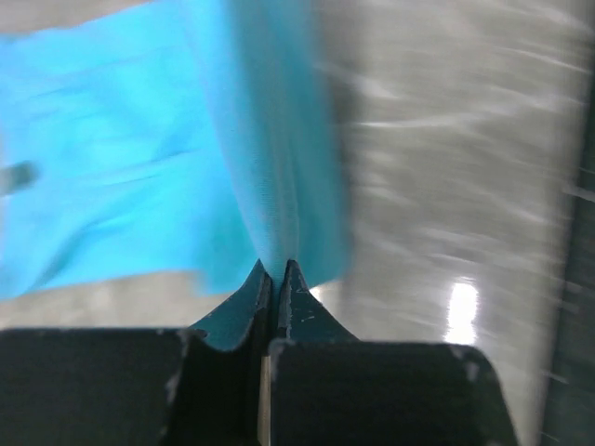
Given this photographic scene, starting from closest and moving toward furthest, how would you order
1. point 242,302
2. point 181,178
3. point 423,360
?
point 423,360, point 242,302, point 181,178

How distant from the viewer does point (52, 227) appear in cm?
27.8

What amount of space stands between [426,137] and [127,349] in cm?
21.9

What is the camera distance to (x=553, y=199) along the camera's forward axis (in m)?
0.20

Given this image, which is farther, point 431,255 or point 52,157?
point 52,157

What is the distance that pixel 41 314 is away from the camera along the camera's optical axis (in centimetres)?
28.4

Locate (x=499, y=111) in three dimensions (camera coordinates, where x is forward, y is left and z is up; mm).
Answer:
(211, -119, 66)

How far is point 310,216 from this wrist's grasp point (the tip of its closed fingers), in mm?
73

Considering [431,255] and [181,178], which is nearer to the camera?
[431,255]

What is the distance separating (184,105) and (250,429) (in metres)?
0.23

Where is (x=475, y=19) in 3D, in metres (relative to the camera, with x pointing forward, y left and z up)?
(0.215, -0.107, 0.123)

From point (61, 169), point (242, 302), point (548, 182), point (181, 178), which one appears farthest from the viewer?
point (61, 169)

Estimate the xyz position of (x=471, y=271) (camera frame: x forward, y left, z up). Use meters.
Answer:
(0.213, -0.103, -0.027)

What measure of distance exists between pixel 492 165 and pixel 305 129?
0.11 meters

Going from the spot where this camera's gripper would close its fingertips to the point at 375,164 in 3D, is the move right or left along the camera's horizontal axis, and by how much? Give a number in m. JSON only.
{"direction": "right", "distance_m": 0.055}

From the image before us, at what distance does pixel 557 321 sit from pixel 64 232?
333mm

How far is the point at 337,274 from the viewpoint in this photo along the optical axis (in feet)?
0.75

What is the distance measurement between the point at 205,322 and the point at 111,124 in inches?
9.34

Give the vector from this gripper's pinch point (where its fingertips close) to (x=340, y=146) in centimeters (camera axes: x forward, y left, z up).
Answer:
(8.3, -3.4, 6.8)

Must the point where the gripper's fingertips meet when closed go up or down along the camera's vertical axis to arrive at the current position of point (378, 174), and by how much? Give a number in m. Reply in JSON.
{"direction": "up", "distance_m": 0.049}

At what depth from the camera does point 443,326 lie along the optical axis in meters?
0.21

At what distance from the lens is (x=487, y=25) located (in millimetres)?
214

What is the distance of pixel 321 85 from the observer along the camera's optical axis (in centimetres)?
23.6

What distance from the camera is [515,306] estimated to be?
0.21m

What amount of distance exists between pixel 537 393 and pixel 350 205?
0.15 m

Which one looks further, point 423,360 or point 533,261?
point 533,261

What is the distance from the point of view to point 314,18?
9.36 inches
